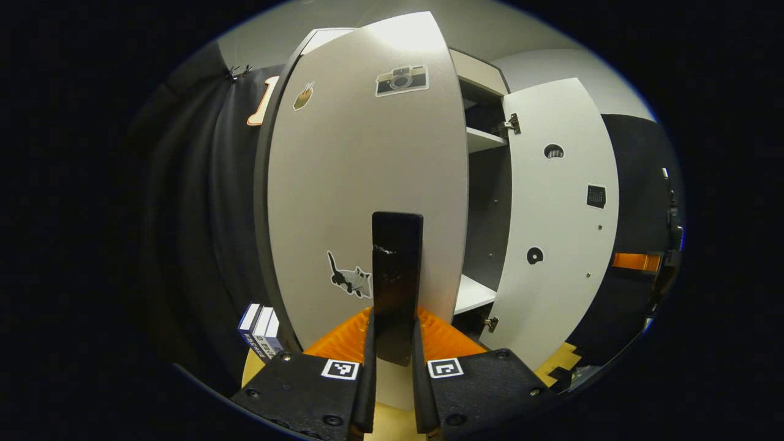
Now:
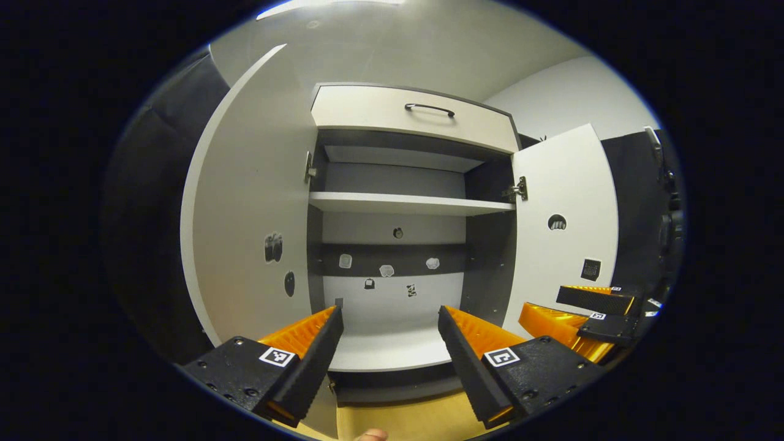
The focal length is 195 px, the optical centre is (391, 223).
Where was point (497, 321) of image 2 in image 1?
[494, 267]
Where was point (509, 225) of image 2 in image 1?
[501, 161]
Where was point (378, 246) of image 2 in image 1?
hidden
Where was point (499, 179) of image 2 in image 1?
[489, 118]
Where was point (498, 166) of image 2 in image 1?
[488, 109]
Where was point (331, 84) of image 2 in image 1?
[326, 29]
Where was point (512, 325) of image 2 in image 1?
[514, 265]
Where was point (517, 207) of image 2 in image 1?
[509, 141]
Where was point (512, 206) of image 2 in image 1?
[504, 140]
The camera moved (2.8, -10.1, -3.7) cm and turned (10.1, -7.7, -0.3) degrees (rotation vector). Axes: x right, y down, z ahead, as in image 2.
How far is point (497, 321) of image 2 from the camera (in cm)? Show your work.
Match in image 1: (494, 267)
Lens distortion: too large to triangulate
Depth by eye: about 38.1 cm
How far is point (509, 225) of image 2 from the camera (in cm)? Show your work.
Match in image 1: (501, 161)
Lens distortion: too large to triangulate
Depth by eye: about 38.8 cm
